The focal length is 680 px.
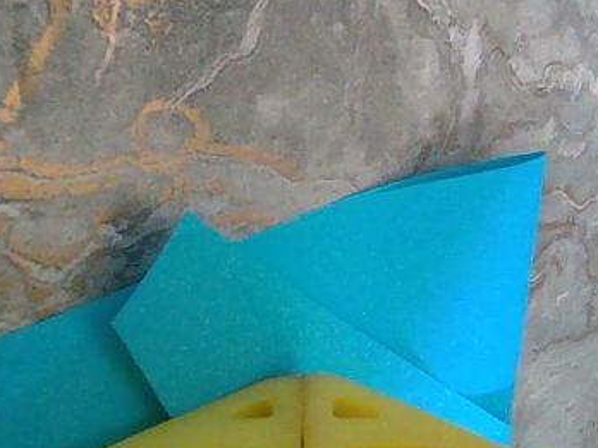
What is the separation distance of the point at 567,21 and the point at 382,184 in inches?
2.50

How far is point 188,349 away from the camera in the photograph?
79 mm

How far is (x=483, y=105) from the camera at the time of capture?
4.61 inches

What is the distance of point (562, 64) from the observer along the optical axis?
0.446 feet

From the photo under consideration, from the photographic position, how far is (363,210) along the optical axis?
98 millimetres

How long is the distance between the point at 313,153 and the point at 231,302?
2.2 cm

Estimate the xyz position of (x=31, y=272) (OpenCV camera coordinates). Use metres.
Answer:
(-0.026, 0.005, 0.065)

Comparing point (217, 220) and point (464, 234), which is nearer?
point (217, 220)

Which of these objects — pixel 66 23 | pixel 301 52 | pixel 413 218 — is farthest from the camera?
pixel 413 218

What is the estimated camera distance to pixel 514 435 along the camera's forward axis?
0.522ft

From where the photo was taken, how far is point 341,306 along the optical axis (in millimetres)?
99

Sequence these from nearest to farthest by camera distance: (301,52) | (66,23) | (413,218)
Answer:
(66,23) → (301,52) → (413,218)

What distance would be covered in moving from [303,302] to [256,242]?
0.45 inches

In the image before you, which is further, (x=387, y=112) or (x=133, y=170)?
(x=387, y=112)

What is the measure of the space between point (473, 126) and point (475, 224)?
17mm

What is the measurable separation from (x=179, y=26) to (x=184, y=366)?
3.9 centimetres

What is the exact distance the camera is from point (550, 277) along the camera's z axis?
0.508 ft

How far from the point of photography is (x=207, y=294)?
3.13 inches

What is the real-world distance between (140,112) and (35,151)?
0.46 inches

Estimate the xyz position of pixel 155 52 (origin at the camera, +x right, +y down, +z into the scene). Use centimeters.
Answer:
(-1.5, -1.8, 6.9)

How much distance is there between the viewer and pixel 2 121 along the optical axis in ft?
0.19

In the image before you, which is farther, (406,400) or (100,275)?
(406,400)

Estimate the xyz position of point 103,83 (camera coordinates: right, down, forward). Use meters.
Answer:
(-0.019, -0.014, 0.065)
